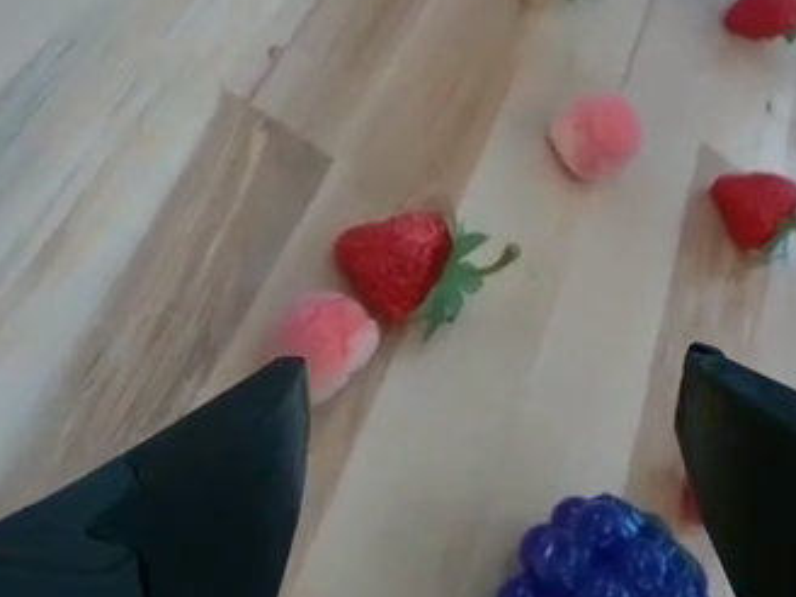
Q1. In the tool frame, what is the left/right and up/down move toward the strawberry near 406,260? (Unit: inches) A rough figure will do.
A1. left 1 inch, down 1 inch

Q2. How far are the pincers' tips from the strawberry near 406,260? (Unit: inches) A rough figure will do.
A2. 5 inches

